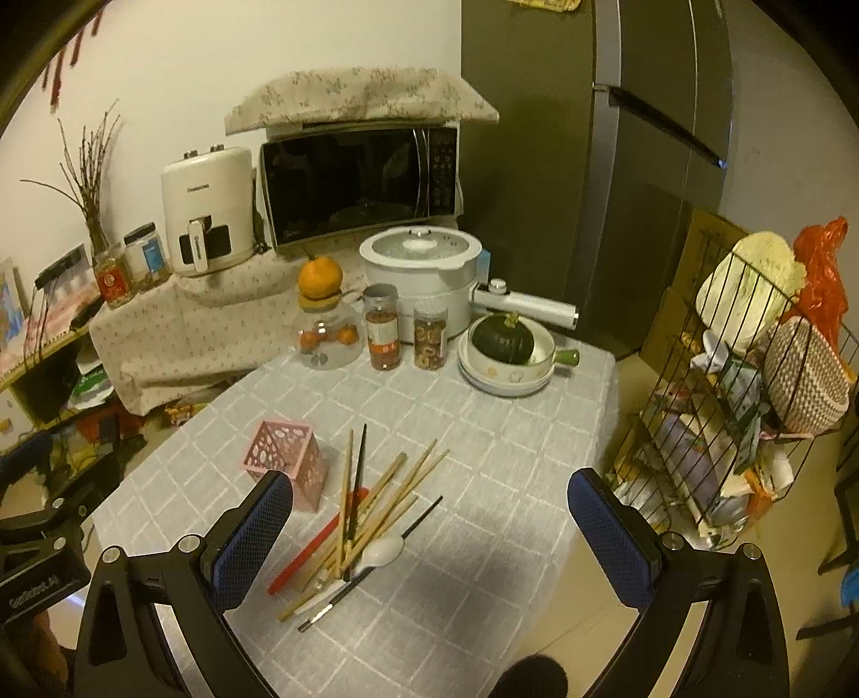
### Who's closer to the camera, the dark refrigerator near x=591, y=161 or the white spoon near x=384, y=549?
The nearer one is the white spoon.

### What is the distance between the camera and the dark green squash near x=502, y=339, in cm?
About 50.7 centimeters.

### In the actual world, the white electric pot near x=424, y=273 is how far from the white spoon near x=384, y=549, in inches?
Looks like 16.7 inches.

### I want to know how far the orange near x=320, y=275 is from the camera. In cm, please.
About 51.6 centimeters from the camera.

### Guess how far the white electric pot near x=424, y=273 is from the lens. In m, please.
The depth is 0.539 meters.

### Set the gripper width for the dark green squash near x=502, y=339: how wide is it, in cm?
Roughly 10.0 centimeters.

